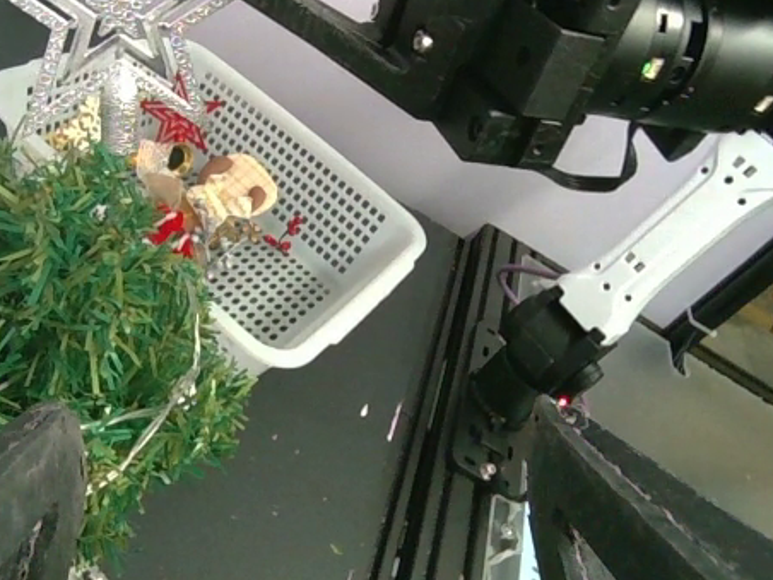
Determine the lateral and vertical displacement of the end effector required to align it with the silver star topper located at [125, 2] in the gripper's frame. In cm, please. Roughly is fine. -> It's 5 centimetres to the left and 4 centimetres up.
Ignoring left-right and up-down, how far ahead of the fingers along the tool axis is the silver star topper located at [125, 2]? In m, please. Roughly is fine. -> 0.13 metres ahead.
